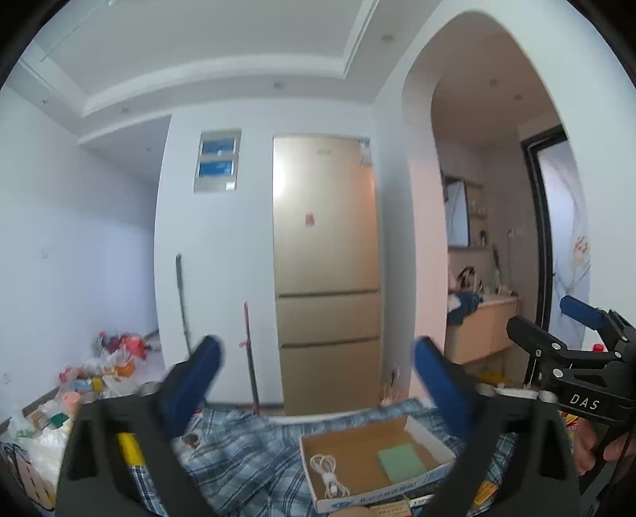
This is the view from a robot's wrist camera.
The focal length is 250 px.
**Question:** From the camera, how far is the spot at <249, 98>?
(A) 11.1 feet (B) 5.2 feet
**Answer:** B

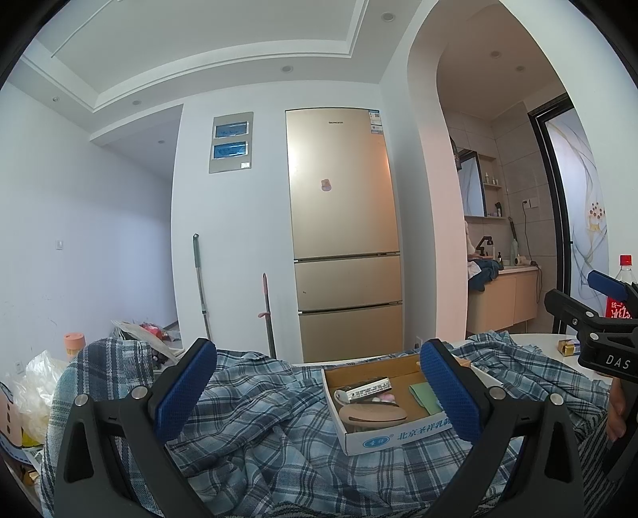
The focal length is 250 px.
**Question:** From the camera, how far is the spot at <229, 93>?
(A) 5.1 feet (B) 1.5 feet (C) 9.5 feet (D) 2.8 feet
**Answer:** A

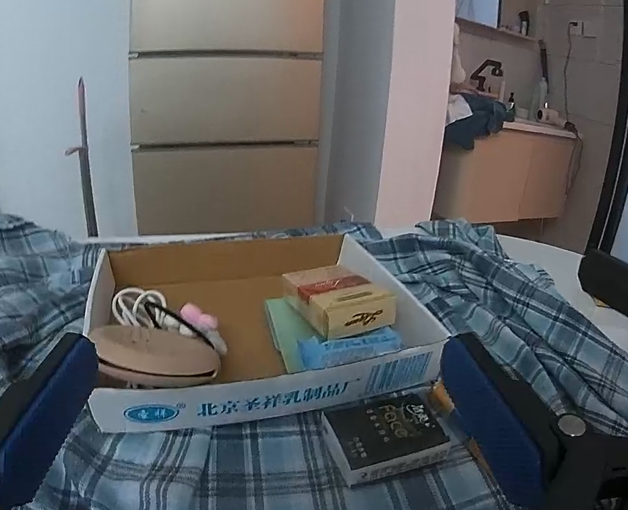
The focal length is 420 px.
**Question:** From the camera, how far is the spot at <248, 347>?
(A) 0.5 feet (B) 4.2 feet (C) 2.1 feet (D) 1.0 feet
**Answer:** D

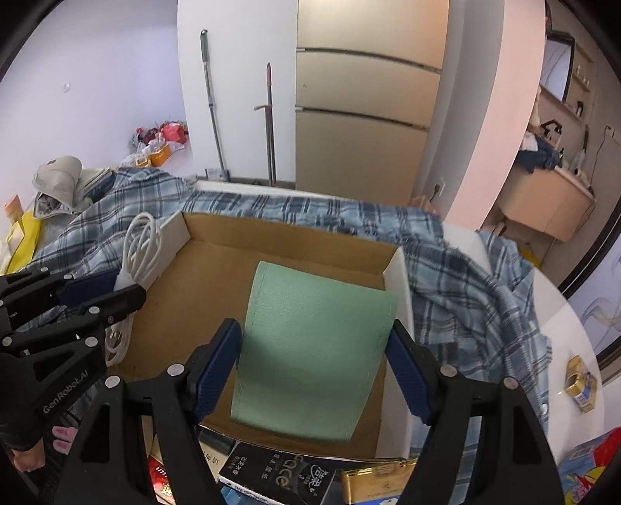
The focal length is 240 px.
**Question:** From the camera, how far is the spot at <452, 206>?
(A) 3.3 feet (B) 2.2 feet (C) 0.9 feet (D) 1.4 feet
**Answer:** A

